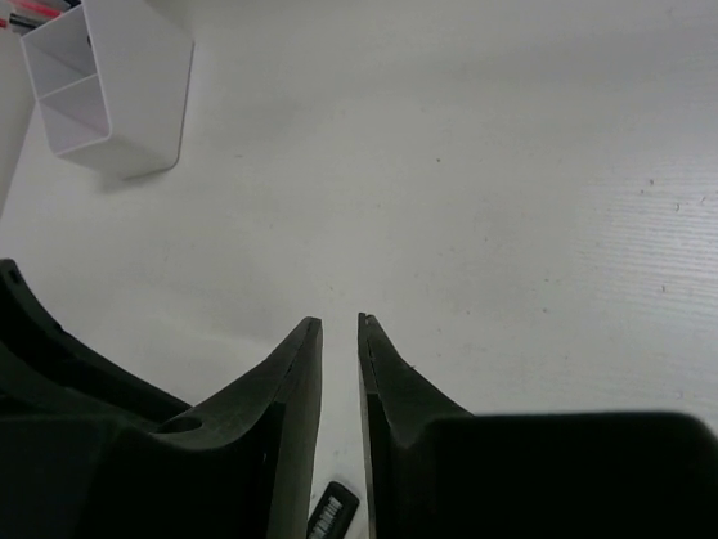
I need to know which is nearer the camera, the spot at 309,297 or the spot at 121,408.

Should be the spot at 121,408.

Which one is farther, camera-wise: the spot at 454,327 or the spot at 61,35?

The spot at 61,35 is farther.

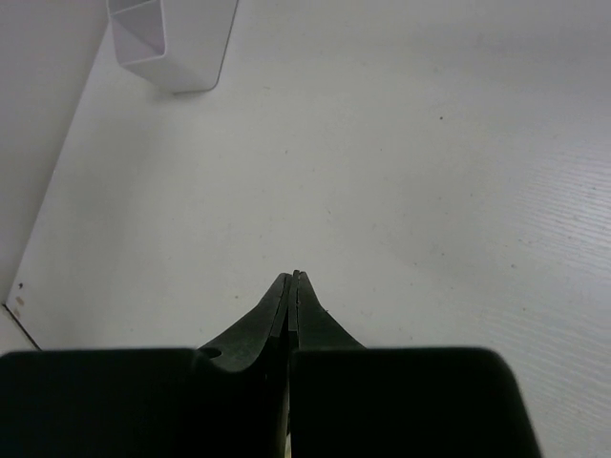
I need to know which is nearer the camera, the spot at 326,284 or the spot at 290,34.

Should be the spot at 326,284.

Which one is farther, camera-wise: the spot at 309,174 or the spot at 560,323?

The spot at 309,174 is farther.

